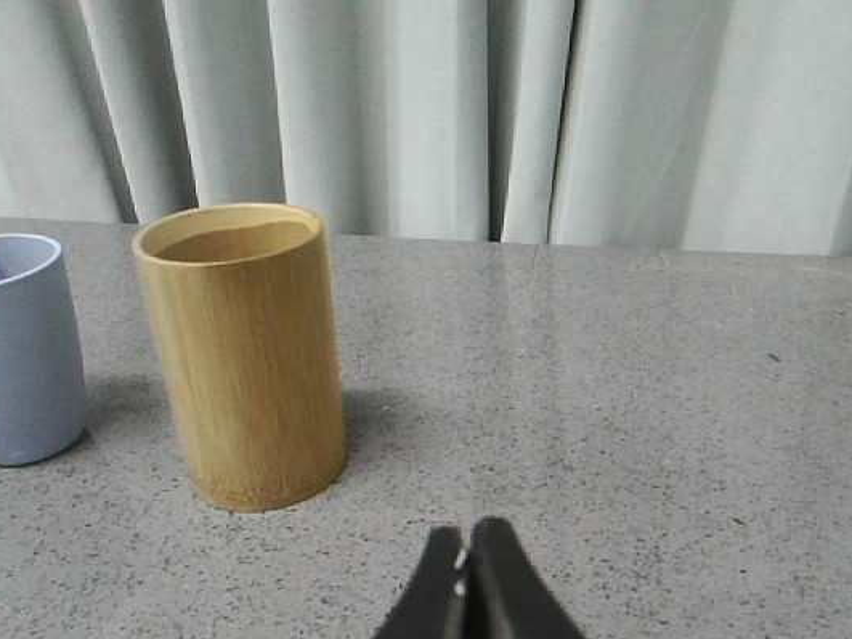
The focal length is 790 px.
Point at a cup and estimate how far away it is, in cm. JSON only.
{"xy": [233, 276], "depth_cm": 32.0}
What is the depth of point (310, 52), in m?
0.657
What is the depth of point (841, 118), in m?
0.614
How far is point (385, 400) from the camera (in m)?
0.470
